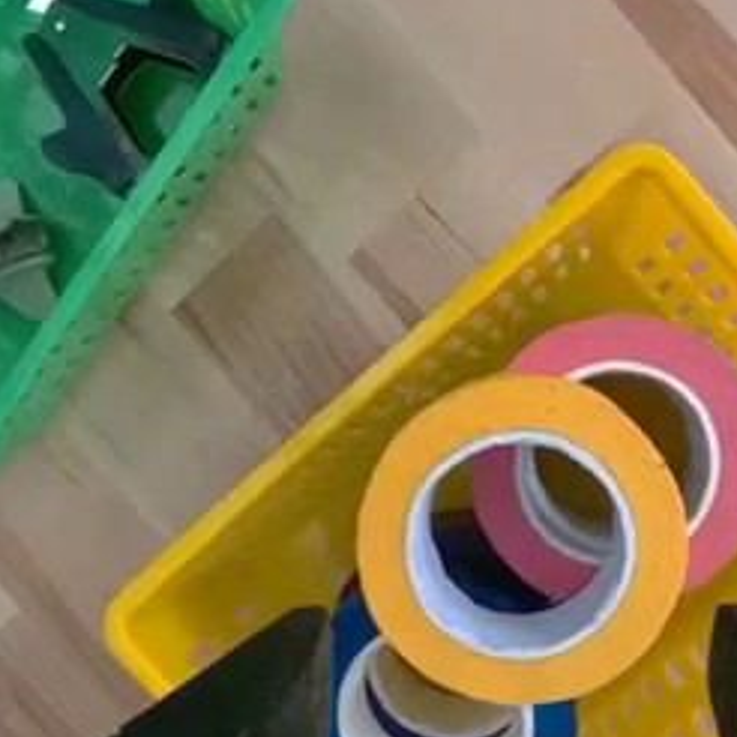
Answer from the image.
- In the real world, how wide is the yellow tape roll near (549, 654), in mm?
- About 60 mm.
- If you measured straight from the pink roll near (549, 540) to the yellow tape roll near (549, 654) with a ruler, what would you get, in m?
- About 0.029 m.
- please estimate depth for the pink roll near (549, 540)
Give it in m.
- About 0.201 m.
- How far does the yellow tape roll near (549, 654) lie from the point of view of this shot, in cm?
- About 18.0 cm.
